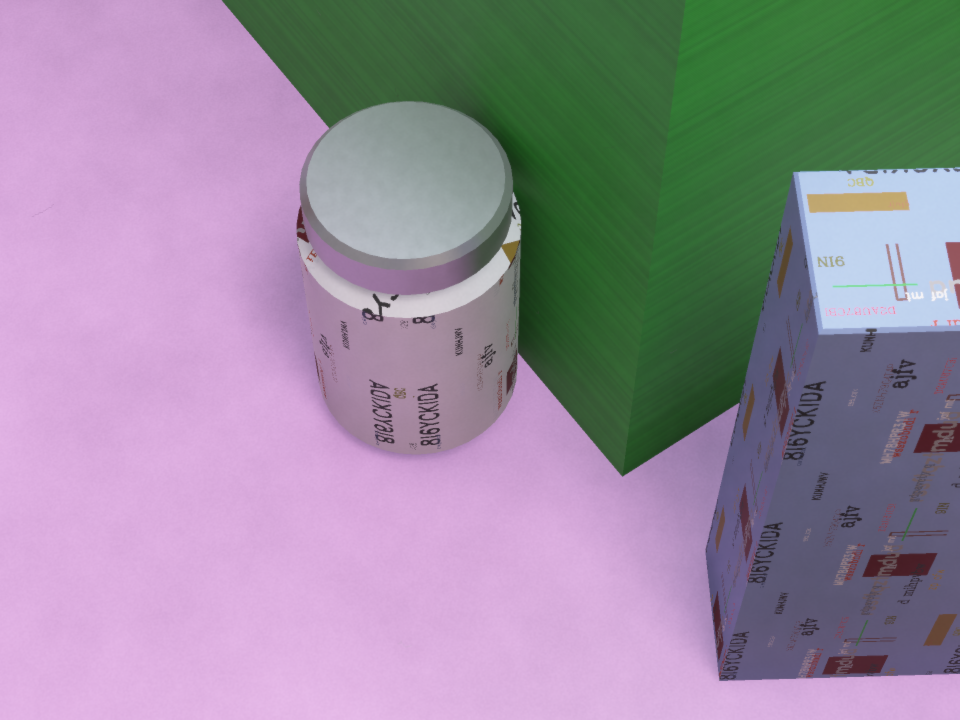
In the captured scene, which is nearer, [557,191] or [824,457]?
[824,457]

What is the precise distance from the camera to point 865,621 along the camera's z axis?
18.05 inches

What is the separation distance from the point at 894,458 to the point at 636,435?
0.131 m

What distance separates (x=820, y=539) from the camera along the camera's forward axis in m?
0.417

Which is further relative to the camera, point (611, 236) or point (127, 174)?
point (127, 174)

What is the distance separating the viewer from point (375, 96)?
21.31 inches

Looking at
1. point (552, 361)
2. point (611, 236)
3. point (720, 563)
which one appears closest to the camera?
point (611, 236)

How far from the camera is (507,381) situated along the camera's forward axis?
20.46 inches

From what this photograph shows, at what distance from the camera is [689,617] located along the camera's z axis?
19.72 inches

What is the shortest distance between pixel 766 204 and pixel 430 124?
91mm

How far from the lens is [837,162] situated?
0.456 metres

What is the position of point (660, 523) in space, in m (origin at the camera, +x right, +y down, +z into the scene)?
(0.052, 0.047, 0.517)

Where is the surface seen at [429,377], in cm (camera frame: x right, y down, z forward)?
(-1.4, 0.5, 48.7)

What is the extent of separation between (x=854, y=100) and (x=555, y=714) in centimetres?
18.2

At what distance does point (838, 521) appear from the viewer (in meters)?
0.410

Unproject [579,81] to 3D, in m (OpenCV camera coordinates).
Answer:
(0.023, -0.065, 0.416)

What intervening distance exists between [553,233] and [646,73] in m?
0.096

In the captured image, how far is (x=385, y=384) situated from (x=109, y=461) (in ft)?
0.311

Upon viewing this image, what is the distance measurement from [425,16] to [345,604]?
0.541ft

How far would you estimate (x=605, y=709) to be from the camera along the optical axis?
0.486 metres

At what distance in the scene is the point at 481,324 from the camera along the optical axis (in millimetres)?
477

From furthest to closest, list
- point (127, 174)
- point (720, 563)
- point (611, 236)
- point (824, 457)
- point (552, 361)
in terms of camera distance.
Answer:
point (127, 174) → point (552, 361) → point (720, 563) → point (611, 236) → point (824, 457)

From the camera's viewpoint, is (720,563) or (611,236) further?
(720,563)
